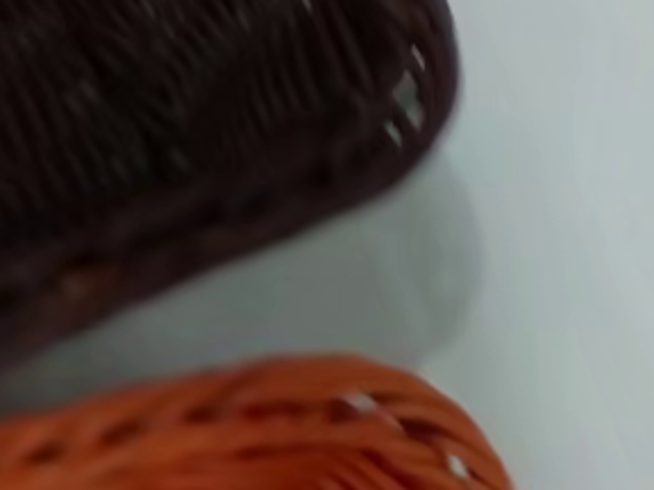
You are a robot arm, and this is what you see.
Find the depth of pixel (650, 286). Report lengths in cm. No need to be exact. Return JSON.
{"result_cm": 37}
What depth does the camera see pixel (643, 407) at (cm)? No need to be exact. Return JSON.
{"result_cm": 36}
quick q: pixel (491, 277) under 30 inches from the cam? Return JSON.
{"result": true}
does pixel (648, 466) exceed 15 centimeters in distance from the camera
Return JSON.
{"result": true}
